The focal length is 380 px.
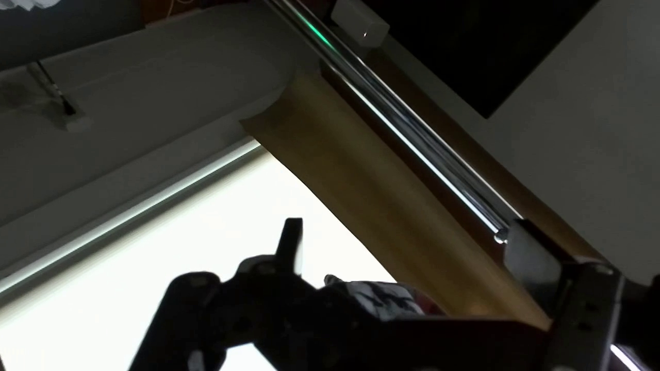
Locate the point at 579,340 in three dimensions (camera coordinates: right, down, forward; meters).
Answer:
(0.051, 0.032, 0.078)

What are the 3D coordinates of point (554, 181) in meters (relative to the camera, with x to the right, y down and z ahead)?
(0.817, -0.021, 1.394)

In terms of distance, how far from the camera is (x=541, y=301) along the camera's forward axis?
13.3cm

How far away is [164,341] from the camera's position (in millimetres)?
85

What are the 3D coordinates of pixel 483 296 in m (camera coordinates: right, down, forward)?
(0.401, 0.291, 1.002)

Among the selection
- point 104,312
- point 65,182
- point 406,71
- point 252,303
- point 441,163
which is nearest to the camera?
point 252,303

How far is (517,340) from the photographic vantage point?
88 mm

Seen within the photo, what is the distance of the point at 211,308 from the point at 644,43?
4.621ft

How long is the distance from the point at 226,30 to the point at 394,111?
1.688 meters

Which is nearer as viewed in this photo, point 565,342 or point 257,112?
point 565,342

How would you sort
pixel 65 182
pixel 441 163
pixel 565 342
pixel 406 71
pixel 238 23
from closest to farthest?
pixel 565 342 < pixel 441 163 < pixel 65 182 < pixel 406 71 < pixel 238 23

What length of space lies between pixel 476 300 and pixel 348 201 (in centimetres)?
43.5

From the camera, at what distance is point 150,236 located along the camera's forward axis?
1.108 m

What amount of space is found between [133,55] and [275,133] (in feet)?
2.512

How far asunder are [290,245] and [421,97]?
1221mm

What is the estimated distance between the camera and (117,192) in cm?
116.3

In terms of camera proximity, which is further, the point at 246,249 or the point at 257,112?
the point at 257,112

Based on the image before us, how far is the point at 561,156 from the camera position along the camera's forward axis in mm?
1352

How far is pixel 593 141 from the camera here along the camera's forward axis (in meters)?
1.276

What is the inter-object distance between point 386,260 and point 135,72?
1223 millimetres

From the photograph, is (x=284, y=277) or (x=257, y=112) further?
(x=257, y=112)

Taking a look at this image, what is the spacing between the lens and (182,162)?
1277 millimetres

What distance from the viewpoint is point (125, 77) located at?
4.823 ft
